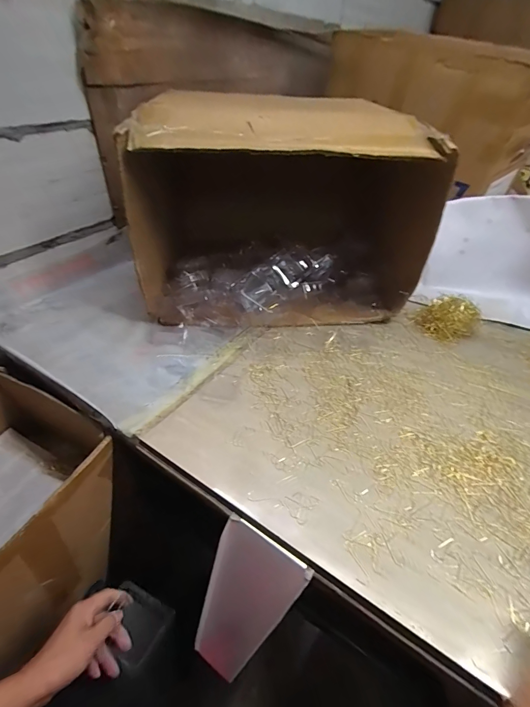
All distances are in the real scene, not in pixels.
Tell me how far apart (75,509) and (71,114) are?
77.7 centimetres

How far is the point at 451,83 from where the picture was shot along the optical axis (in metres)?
0.883

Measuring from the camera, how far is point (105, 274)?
89.8 cm

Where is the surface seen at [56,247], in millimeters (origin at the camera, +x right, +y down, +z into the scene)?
(-490, -249, 810)

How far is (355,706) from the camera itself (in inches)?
31.67

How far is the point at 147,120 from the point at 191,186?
0.123 metres

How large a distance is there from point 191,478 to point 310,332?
0.404 m

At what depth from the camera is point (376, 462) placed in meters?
0.502

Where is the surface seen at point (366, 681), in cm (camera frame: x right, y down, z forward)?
(24.3, 78.8, 82.6)

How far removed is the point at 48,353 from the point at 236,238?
1.577 ft

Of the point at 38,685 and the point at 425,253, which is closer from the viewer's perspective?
the point at 38,685

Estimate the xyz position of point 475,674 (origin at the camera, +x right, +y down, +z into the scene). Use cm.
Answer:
(19.8, 30.1, 32.3)

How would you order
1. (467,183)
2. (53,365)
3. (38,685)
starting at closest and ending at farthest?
(38,685)
(53,365)
(467,183)

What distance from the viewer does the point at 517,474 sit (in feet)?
1.614

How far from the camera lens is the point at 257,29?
0.918 meters

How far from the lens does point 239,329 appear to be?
0.738 meters

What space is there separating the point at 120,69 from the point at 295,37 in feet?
1.885

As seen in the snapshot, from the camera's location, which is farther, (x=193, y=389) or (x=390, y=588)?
(x=193, y=389)

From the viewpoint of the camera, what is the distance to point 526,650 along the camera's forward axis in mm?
332

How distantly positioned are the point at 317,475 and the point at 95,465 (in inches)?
13.17

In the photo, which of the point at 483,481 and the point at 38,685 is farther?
the point at 483,481

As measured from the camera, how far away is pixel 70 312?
77.4cm

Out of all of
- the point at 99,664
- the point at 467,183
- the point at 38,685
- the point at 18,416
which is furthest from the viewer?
the point at 467,183
